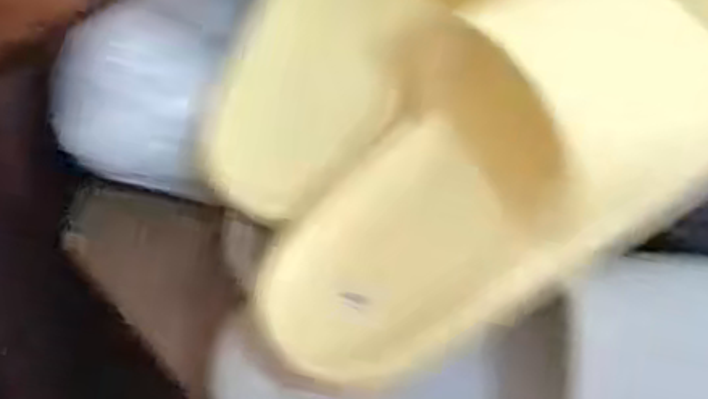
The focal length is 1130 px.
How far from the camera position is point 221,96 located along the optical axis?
0.520m

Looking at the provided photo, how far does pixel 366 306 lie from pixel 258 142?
9.0cm

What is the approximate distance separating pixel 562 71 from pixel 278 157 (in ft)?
0.434

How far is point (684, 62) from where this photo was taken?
1.487 ft

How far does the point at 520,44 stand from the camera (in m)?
0.455

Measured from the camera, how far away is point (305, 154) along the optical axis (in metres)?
0.508

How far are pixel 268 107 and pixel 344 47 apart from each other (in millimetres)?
44

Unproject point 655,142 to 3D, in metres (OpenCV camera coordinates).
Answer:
(0.115, -0.022, 0.455)

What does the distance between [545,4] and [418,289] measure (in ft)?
0.418

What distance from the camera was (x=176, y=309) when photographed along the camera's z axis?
1.894ft

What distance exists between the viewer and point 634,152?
455 mm

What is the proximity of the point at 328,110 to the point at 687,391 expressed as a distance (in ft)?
0.631

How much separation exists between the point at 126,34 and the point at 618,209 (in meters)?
0.228

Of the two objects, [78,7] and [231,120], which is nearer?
[78,7]

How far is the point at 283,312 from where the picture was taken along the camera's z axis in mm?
487

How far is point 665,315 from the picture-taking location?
1.674ft

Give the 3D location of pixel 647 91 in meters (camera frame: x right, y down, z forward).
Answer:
(0.112, -0.042, 0.453)

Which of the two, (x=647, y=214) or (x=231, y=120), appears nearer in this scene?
(x=647, y=214)

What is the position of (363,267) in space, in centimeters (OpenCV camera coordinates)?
(0.4, 2.9, 48.9)

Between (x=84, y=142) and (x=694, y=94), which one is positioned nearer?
(x=694, y=94)

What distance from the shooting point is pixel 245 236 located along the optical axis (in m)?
0.532
